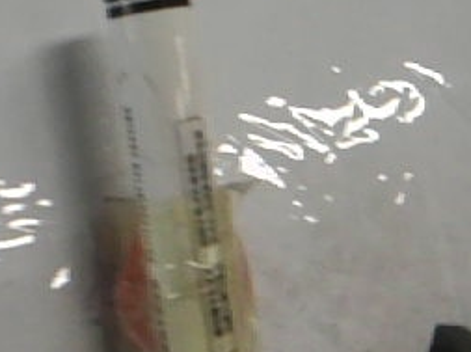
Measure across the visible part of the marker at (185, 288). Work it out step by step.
True size ≈ 1.5 cm
Endpoints: (150, 294), (231, 281)
Apparent size = √((231 − 150)² + (294 − 281)²) = 82 px
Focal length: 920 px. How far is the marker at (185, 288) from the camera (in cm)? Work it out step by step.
Depth = focal length × true size ÷ apparent size = 920 × 1.5 ÷ 82 = 16.8 cm
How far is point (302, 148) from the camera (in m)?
0.215
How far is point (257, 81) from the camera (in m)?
0.209
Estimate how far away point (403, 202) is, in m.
0.231
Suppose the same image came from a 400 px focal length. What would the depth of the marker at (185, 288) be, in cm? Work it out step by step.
Depth = focal length × true size ÷ apparent size = 400 × 1.5 ÷ 82 = 7.3 cm
